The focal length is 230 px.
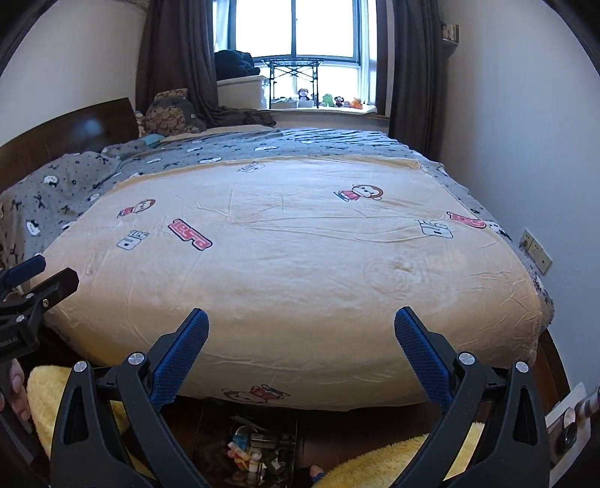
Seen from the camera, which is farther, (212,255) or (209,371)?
(212,255)

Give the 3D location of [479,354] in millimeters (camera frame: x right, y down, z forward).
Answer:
(255, 151, 225)

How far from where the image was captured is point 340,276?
11.74 inches

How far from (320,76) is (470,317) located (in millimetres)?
2641

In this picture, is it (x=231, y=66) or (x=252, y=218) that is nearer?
(x=252, y=218)

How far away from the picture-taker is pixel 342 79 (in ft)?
6.627

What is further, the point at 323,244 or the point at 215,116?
the point at 215,116

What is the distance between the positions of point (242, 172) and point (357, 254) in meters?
0.472

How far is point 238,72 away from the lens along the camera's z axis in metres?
1.462

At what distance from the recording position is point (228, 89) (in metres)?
1.504

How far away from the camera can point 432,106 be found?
4.388ft

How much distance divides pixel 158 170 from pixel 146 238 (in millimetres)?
550

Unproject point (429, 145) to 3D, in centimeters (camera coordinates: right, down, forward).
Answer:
(105.7, -82.2, 152.4)

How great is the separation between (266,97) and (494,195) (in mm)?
1900

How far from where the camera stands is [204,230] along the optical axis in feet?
1.308

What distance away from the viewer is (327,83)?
2061mm

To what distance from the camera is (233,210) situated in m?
0.461

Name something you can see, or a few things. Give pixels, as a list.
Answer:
- clear bin (262, 450)
